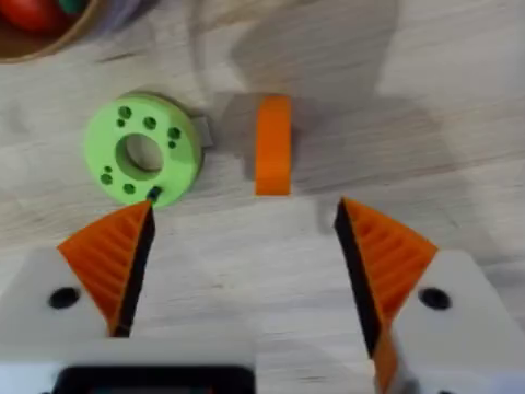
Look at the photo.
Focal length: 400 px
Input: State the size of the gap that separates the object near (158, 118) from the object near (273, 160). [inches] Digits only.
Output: 2.0
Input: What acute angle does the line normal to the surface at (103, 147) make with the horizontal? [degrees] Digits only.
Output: 86
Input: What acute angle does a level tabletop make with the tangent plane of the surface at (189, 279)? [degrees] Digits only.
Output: 0
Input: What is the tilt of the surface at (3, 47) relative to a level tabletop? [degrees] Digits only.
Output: 82
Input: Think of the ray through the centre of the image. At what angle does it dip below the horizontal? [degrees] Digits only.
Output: 65
